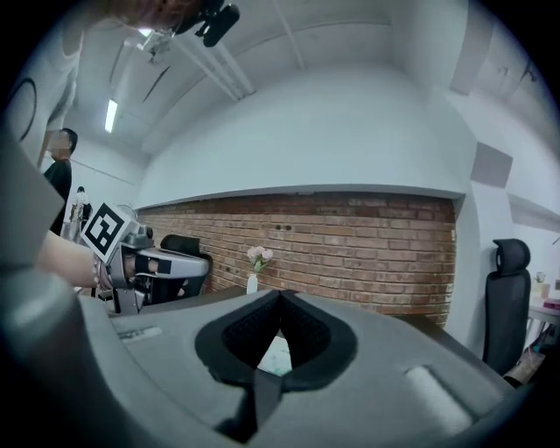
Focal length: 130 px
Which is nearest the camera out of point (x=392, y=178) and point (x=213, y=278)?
point (x=392, y=178)
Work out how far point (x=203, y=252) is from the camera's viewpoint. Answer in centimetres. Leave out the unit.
114.3
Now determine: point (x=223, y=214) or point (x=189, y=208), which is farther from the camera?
point (x=189, y=208)
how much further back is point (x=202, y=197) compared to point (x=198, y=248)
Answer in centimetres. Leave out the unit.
16.8
